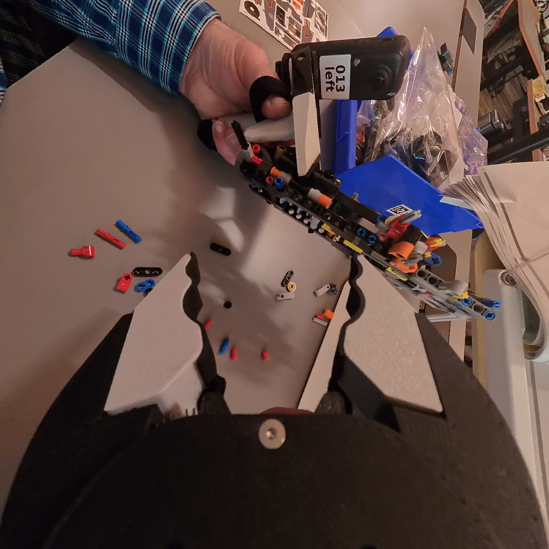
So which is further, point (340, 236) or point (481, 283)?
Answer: point (481, 283)
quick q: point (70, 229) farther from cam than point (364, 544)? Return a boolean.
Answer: true
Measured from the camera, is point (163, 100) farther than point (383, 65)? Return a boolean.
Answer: true
